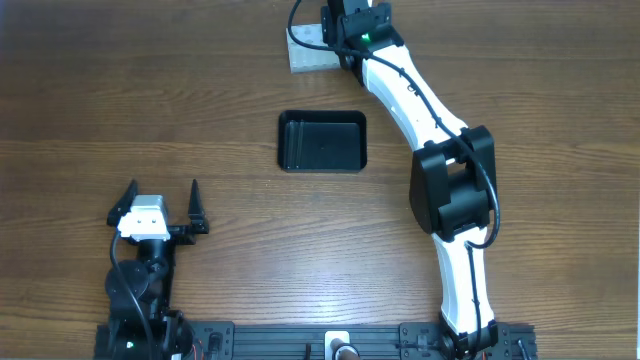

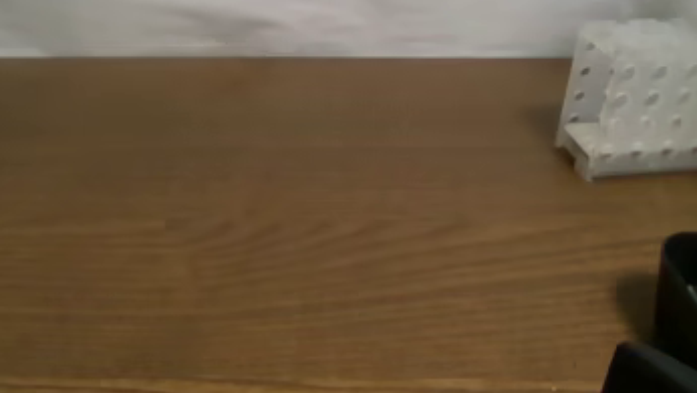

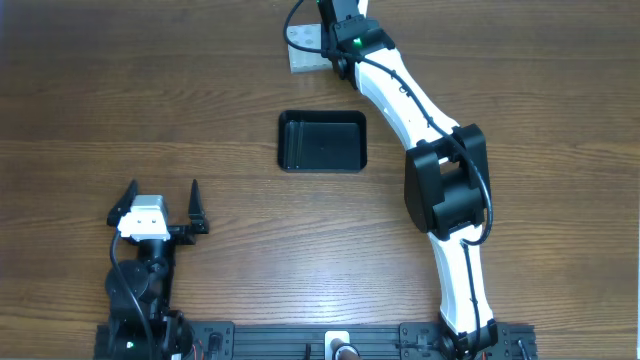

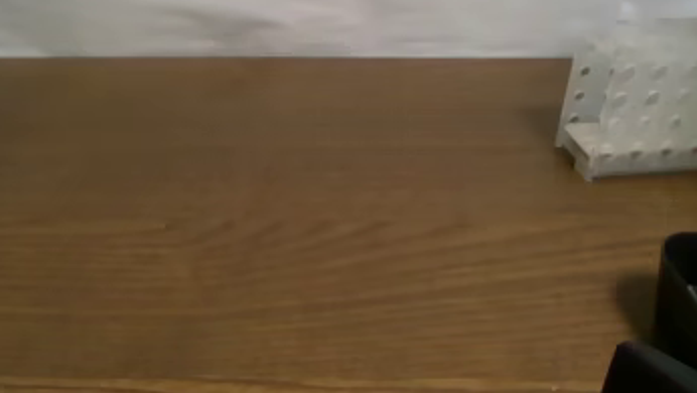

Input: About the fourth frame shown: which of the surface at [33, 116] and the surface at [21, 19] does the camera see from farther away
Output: The surface at [21, 19].
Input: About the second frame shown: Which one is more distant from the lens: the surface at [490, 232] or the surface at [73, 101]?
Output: The surface at [73, 101].
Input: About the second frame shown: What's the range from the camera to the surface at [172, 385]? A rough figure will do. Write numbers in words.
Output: Twelve inches.
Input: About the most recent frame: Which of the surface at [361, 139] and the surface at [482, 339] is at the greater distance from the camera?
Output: The surface at [361, 139].
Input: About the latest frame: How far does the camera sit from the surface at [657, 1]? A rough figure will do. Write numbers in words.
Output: Twenty-four inches.
